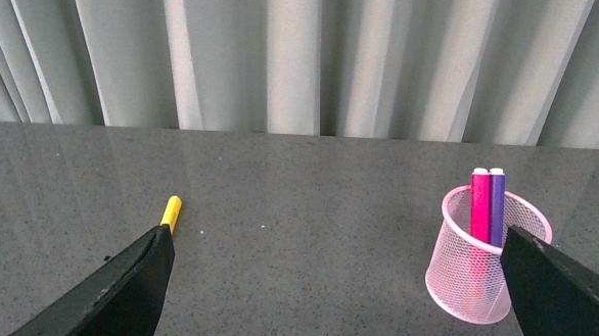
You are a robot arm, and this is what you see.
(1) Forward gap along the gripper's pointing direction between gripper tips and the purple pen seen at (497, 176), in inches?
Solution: Around 8.8 inches to go.
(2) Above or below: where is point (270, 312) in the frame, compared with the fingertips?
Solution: In the frame, point (270, 312) is below the fingertips.
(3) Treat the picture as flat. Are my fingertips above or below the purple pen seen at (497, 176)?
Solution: In the picture, the fingertips are below the purple pen seen at (497, 176).
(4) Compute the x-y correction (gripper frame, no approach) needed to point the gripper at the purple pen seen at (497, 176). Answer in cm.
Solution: Shift 16.8 centimetres to the right and 12.5 centimetres down.
